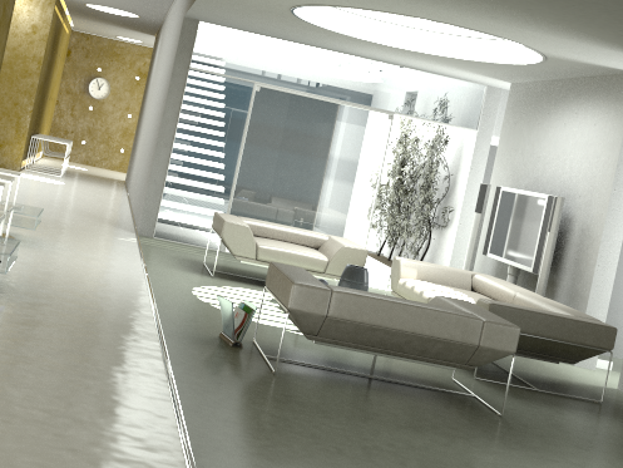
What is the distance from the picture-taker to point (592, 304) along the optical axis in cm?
1027

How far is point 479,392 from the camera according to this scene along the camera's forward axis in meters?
7.86

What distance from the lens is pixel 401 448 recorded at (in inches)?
226

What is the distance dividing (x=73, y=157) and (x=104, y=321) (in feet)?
69.9

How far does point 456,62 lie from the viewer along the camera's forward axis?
12.2m

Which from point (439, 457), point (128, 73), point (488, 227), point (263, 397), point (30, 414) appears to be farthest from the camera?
point (128, 73)

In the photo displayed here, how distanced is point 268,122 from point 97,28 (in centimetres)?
1323

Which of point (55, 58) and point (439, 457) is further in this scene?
point (55, 58)

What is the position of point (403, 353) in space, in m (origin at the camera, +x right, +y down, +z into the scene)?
(0.57, 0.74, 7.15)

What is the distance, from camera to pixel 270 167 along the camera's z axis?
13599 millimetres

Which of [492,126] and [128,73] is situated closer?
[492,126]

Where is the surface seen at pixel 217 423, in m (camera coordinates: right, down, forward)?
(-0.45, 0.90, 5.38)

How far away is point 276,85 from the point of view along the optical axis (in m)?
13.5

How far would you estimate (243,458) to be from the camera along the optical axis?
4893 mm

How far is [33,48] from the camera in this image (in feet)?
65.1

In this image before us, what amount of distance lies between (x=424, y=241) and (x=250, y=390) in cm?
921

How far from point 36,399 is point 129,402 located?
1.66 ft

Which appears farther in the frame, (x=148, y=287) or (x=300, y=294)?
(x=148, y=287)

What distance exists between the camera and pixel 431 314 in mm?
6975

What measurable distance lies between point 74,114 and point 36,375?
75.8 ft

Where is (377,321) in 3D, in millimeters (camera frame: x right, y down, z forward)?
(403, 532, 6921)

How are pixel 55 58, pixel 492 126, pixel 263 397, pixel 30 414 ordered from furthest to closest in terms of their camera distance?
pixel 55 58, pixel 492 126, pixel 263 397, pixel 30 414

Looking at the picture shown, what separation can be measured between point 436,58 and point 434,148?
2.63 metres
